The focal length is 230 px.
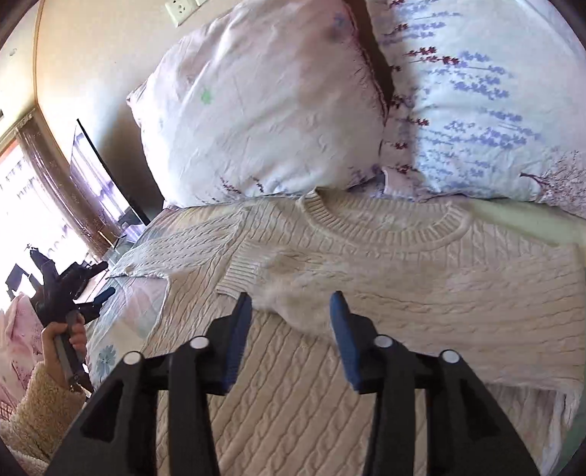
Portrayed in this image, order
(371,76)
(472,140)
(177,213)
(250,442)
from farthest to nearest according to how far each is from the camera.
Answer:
1. (177,213)
2. (371,76)
3. (472,140)
4. (250,442)

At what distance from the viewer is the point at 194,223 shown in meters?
0.44

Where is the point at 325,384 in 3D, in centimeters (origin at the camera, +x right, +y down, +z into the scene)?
(2.7, 11.7, 16.1)

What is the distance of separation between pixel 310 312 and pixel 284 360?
0.05 meters

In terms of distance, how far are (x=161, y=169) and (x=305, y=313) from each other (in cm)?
44.3

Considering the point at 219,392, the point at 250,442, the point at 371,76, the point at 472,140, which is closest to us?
the point at 219,392

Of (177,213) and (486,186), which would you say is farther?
(177,213)

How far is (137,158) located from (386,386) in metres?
0.99

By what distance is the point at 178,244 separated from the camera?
40.9 cm

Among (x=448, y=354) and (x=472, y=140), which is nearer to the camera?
(x=448, y=354)

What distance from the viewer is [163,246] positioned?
0.43 metres

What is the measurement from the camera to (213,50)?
22.7 cm

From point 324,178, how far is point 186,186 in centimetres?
29.5

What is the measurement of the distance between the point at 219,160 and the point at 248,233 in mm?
125

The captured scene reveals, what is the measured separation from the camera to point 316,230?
287 millimetres

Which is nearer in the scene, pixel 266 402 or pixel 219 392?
pixel 219 392

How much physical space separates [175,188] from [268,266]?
0.33m

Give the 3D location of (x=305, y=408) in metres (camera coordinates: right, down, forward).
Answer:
(0.010, 0.135, 0.151)

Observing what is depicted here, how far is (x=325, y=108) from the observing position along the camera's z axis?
23.9cm

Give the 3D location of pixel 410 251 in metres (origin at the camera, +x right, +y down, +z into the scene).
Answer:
(0.117, 0.013, 0.213)

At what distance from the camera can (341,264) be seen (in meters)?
0.24

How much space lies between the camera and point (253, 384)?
0.18 metres

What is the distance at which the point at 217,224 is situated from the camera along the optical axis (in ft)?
1.29
